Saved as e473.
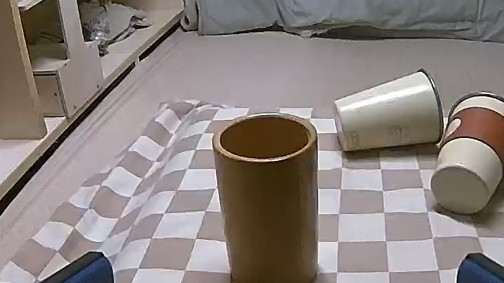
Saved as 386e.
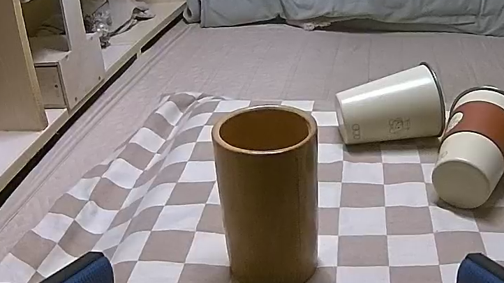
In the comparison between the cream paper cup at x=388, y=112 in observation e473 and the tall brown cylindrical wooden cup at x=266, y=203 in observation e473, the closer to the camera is the tall brown cylindrical wooden cup.
